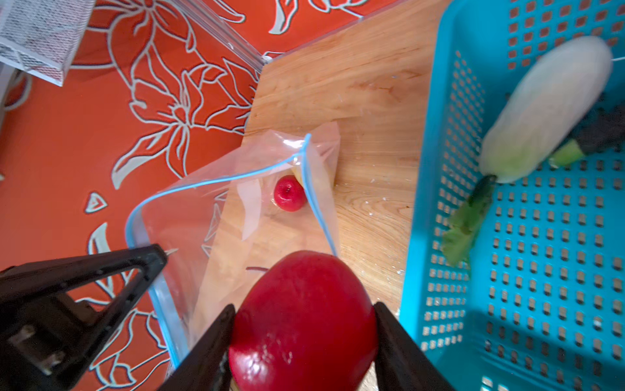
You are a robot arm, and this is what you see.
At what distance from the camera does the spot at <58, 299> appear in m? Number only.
0.135
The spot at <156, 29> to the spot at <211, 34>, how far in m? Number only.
0.134
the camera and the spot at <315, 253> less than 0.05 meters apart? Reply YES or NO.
NO
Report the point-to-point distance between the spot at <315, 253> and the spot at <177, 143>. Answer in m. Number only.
0.597
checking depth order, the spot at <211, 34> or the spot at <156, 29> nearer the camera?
spot at <156, 29>
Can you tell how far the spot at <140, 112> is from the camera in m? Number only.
0.510
